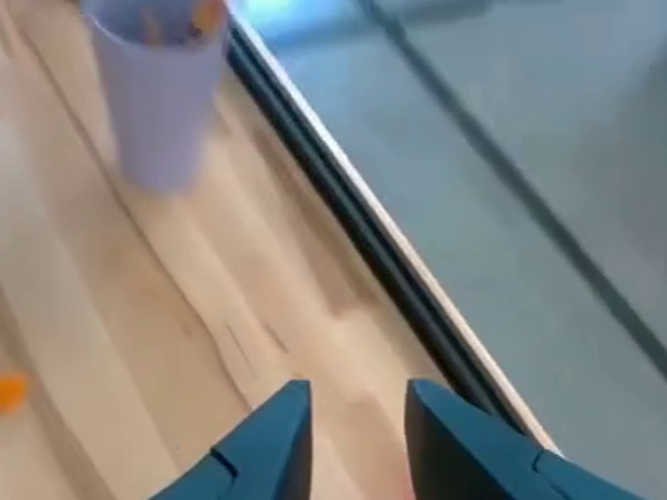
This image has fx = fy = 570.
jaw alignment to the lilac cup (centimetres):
left 9.4, then up 6.6
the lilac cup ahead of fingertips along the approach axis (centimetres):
23.7
